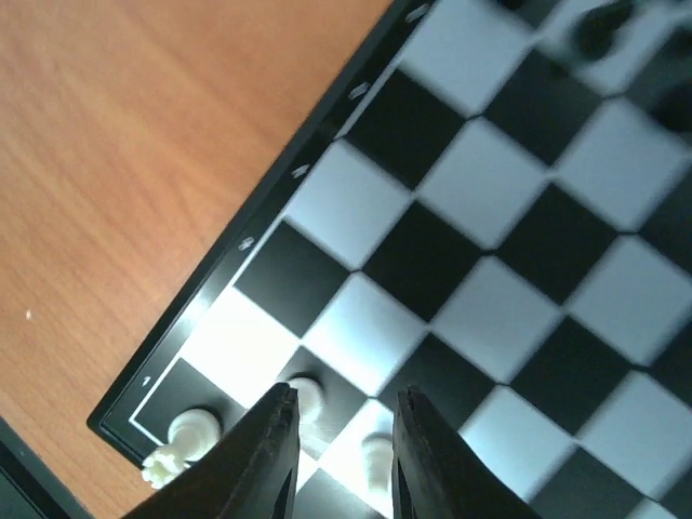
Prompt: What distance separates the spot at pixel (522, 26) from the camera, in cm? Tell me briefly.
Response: From the viewpoint of this photo, the spot at pixel (522, 26) is 13.6 cm away.

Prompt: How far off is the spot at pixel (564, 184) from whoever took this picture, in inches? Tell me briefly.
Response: In this image, the depth of the spot at pixel (564, 184) is roughly 5.4 in.

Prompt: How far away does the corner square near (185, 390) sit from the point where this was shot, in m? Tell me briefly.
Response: From the viewpoint of this photo, the corner square near (185, 390) is 0.152 m away.

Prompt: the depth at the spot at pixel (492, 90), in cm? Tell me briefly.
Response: The spot at pixel (492, 90) lies at roughly 13.8 cm from the camera.

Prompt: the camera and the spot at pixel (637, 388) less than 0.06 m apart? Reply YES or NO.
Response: NO

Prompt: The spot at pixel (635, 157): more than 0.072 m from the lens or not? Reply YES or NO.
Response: YES

